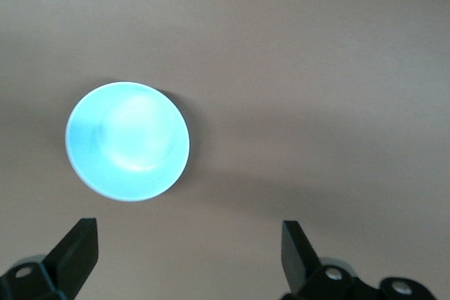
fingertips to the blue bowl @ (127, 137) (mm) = 199
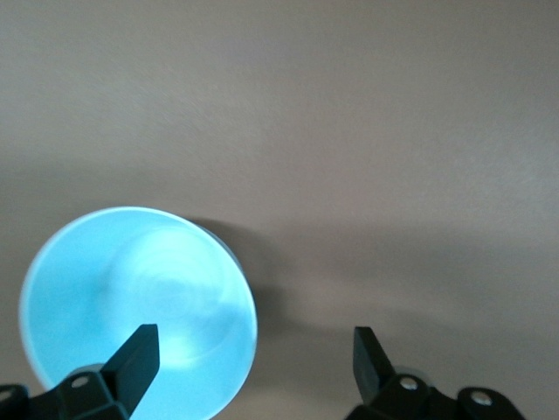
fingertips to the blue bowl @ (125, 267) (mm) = 98
